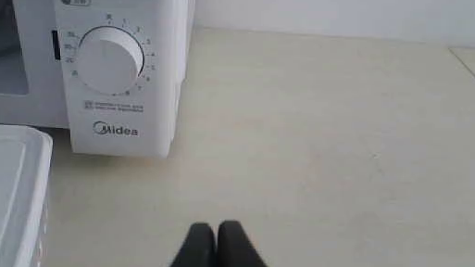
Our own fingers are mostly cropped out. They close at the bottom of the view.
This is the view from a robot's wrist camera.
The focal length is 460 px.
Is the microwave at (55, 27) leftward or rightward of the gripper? left
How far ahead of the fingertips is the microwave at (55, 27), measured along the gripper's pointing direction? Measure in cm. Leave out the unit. 25.2
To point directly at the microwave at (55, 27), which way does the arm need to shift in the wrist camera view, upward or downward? up
